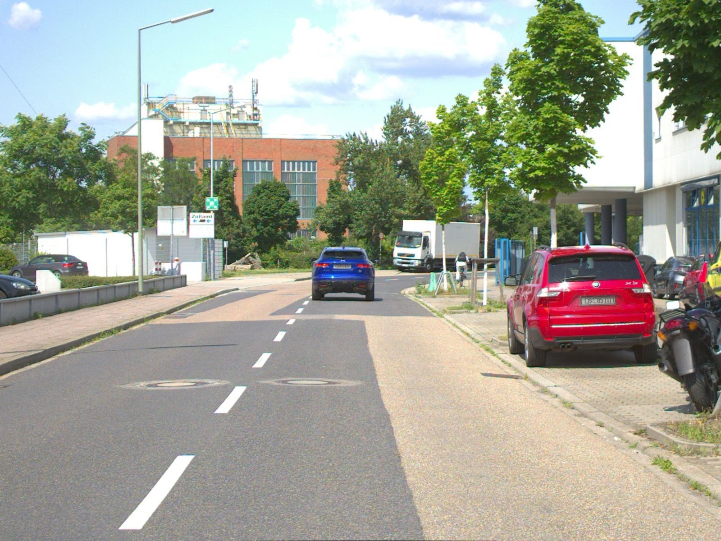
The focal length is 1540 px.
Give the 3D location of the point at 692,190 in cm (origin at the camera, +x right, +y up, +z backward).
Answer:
(1266, 301, -5881)

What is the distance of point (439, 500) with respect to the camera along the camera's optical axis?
9.76 m

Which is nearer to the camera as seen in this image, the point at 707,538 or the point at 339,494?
the point at 707,538

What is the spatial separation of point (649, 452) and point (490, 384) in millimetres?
6791

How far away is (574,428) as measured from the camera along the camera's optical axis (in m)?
14.6

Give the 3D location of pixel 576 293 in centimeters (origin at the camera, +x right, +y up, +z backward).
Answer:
(297, -31, -2126)

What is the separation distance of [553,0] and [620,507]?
58.2ft

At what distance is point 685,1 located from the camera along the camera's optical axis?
12.3m

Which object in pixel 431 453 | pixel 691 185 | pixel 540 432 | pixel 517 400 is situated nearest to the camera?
pixel 431 453

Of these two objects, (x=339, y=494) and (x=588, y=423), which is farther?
(x=588, y=423)

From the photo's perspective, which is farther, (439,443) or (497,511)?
(439,443)

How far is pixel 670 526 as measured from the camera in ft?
29.5

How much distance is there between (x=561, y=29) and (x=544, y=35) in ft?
2.67

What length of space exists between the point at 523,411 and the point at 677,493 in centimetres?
547

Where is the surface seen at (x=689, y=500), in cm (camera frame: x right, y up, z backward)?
(216, -150, -1015)

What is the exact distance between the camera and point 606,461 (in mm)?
11977

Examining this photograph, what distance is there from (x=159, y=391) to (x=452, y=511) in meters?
8.77

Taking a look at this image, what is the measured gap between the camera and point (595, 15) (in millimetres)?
26432

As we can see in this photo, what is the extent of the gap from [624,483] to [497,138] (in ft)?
95.8

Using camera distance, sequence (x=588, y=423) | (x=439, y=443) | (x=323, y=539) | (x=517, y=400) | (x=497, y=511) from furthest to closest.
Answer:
(x=517, y=400), (x=588, y=423), (x=439, y=443), (x=497, y=511), (x=323, y=539)

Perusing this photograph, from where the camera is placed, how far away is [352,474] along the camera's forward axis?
422 inches

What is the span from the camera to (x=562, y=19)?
25.6 metres

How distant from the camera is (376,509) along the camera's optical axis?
9298mm
